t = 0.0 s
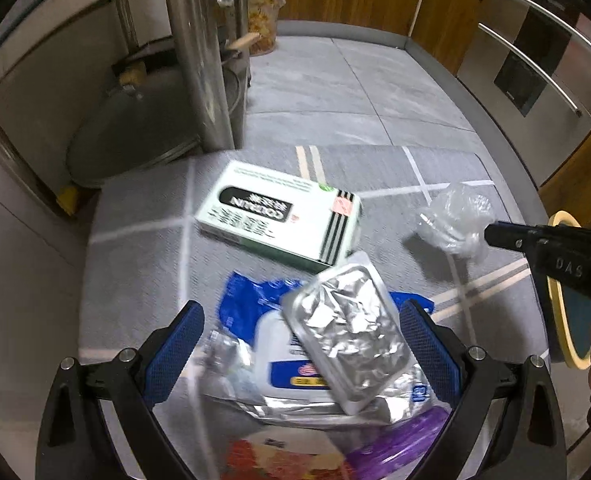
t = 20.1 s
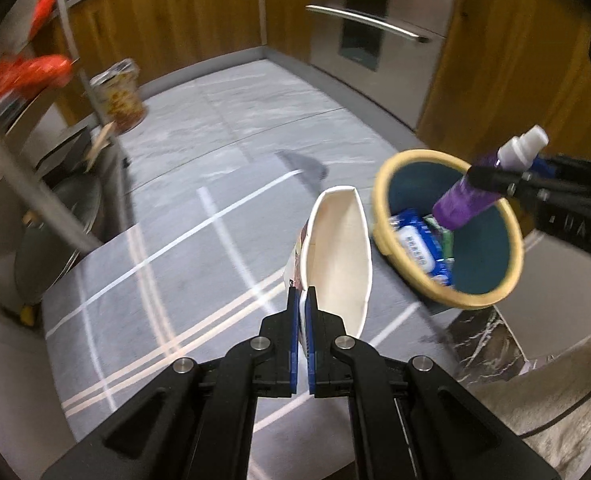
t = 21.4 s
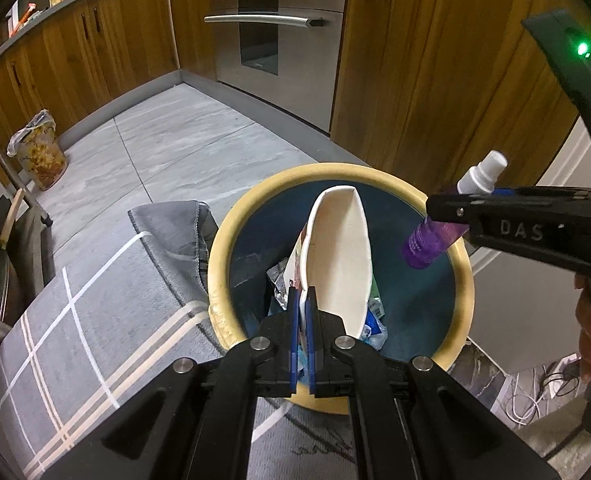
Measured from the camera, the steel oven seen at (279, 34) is 45.4 centimeters away.
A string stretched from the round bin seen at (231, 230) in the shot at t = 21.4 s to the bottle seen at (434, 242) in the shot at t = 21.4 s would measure 17.7 centimeters.
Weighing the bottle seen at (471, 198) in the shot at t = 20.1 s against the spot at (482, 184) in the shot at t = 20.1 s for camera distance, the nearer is the spot at (482, 184) in the shot at t = 20.1 s.
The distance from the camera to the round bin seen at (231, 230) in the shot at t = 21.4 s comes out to 22.6 centimeters.
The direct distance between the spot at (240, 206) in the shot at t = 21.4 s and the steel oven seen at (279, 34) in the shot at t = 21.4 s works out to 52.7 centimeters.
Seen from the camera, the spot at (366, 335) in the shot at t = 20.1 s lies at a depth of 24.2 centimeters.
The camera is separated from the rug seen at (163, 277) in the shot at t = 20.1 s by 27.8 centimeters.
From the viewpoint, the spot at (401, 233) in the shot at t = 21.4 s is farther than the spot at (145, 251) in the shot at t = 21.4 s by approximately 5.5 centimeters.
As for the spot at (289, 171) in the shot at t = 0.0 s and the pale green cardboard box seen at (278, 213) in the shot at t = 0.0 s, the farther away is the spot at (289, 171) in the shot at t = 0.0 s.
